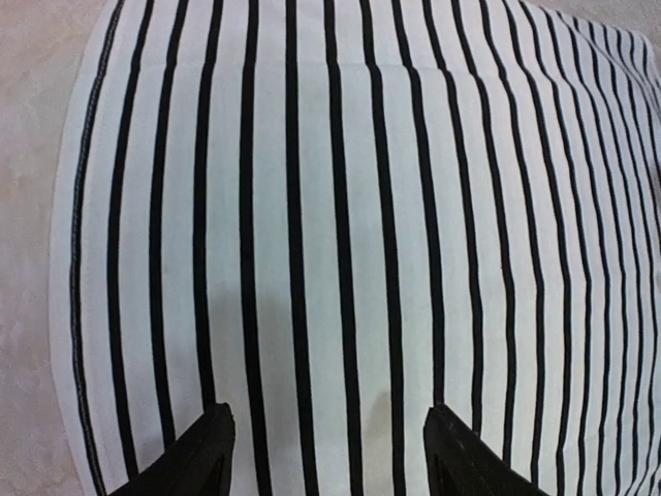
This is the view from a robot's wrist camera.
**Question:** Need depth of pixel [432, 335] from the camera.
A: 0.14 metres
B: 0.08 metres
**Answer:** A

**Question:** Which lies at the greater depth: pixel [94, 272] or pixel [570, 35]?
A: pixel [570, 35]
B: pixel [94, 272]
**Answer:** A

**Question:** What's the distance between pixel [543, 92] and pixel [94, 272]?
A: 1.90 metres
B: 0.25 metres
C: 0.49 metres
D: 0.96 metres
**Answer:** B

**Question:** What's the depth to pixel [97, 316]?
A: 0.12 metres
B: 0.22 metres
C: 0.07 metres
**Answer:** A

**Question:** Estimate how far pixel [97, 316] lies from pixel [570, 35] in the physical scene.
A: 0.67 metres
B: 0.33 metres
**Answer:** B

